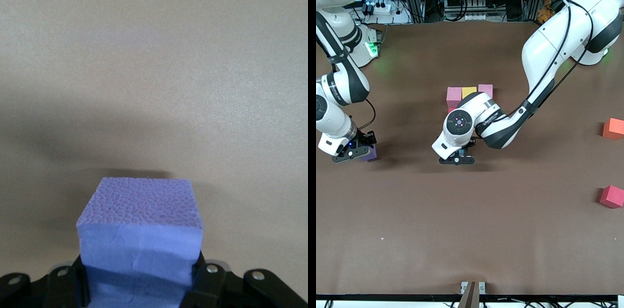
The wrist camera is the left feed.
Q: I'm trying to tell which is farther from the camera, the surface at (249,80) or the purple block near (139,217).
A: surface at (249,80)
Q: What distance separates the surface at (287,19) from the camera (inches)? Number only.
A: 6.8
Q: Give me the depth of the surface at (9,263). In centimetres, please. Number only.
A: 21.3
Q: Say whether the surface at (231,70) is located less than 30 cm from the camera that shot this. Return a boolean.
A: True
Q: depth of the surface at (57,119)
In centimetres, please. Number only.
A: 19.2
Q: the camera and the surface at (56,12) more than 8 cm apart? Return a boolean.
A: True
